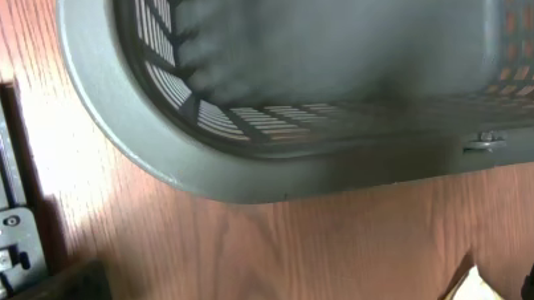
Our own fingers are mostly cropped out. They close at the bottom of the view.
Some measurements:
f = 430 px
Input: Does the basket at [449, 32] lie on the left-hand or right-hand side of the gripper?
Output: The basket at [449, 32]? right.
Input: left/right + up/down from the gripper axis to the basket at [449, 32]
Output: Shift 15.4 centimetres right and 3.8 centimetres down.
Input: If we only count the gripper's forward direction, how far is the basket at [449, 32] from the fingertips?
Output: Estimated 41.3 centimetres.
